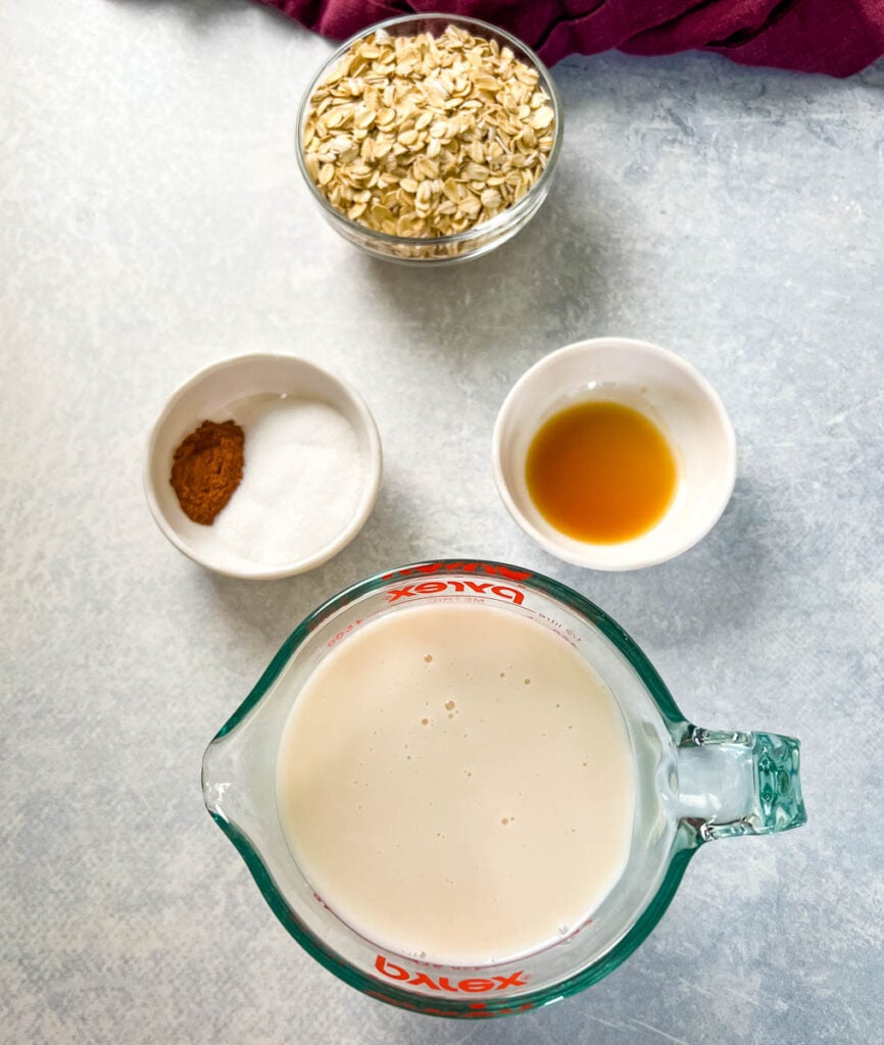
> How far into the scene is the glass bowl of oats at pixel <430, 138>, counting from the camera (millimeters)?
About 606 millimeters
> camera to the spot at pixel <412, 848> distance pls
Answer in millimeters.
About 560 millimeters
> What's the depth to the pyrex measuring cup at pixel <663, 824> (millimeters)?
About 546 millimeters
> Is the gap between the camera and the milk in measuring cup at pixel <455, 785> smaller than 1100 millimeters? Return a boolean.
True
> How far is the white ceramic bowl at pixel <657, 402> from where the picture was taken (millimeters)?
About 630 millimeters
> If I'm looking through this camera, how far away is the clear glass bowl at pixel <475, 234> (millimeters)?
About 608 millimeters
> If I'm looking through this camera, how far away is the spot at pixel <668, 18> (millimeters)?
About 642 millimeters
